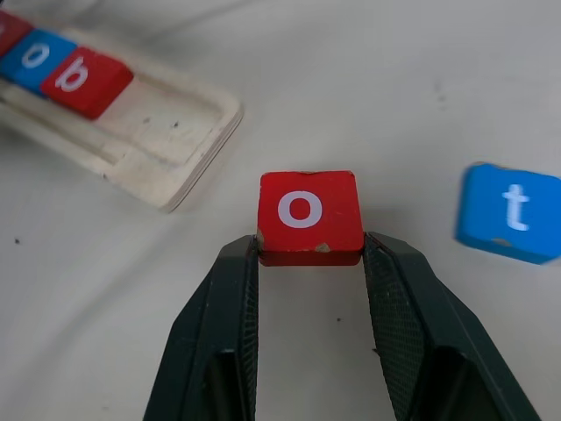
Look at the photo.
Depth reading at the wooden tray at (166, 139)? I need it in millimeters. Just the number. 153
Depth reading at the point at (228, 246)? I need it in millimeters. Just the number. 93
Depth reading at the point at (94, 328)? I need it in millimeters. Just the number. 127
